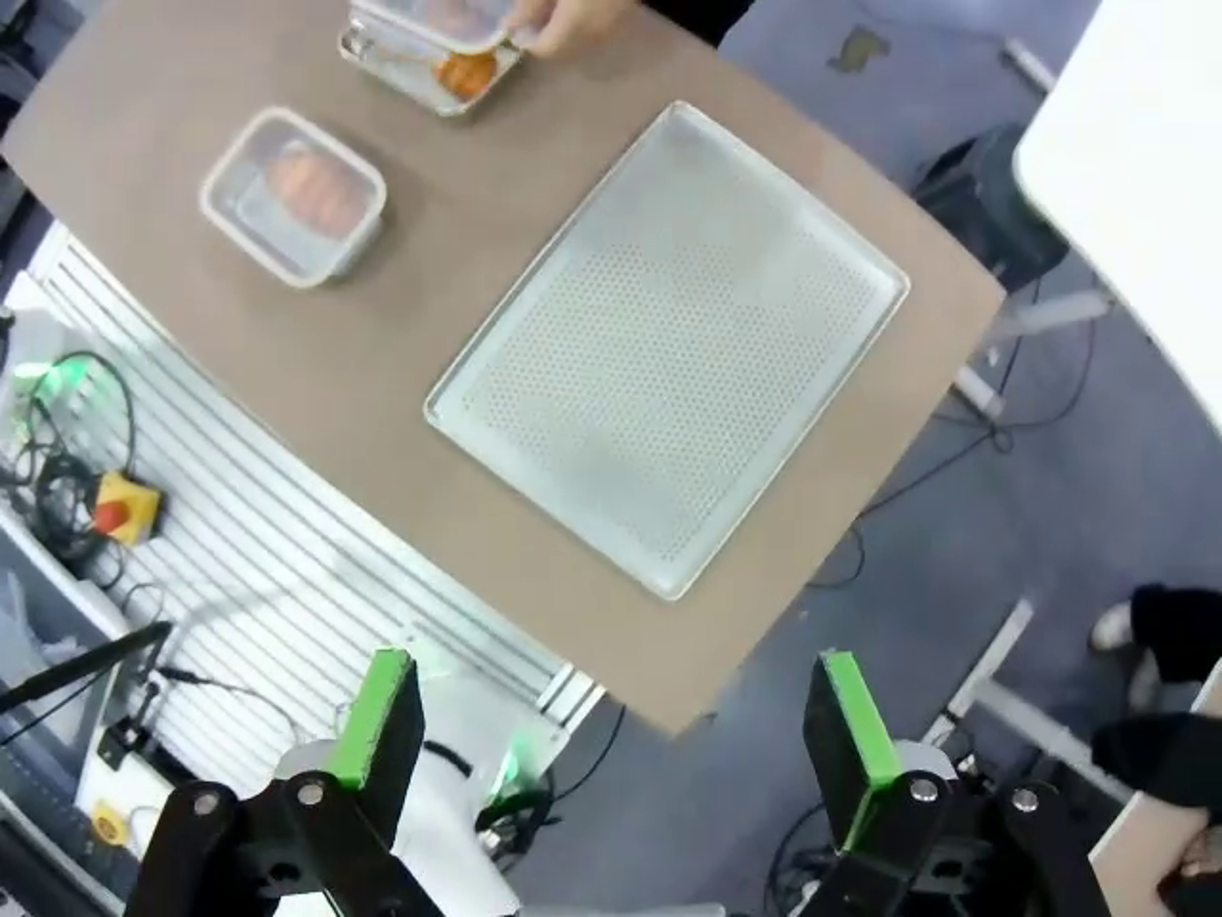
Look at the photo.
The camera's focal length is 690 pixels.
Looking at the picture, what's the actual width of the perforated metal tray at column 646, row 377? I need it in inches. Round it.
~12 in
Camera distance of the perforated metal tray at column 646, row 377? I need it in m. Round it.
~0.65 m
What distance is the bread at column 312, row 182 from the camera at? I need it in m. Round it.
~0.59 m
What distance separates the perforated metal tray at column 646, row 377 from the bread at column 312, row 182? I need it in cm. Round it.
~38 cm
